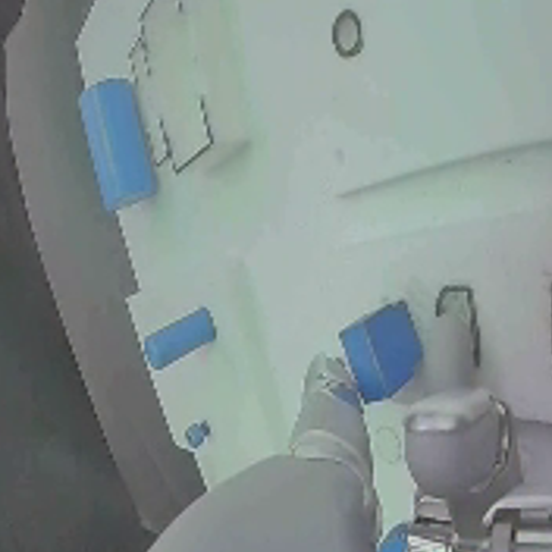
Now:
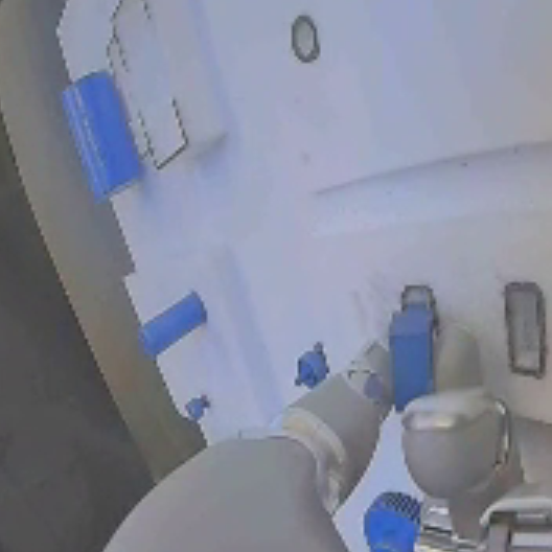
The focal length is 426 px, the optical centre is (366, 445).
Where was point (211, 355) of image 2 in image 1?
[217, 375]
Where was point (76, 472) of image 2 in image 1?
[61, 509]
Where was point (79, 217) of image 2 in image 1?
[82, 238]
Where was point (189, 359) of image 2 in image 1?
[192, 379]
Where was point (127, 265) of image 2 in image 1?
[129, 283]
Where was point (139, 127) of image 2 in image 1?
[158, 132]
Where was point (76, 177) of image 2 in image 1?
[82, 195]
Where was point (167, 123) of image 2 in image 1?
[191, 124]
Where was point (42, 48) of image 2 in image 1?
[59, 61]
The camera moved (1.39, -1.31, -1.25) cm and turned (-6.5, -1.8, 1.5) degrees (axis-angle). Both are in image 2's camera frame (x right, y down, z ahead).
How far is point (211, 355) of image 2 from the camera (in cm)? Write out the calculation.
Match in image 1: (217, 375)
Lens distortion: too large to triangulate
Depth ≈ 25.8 cm
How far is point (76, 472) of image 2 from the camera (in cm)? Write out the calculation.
Match in image 1: (61, 509)
Lens distortion: too large to triangulate
Depth ≈ 109.3 cm
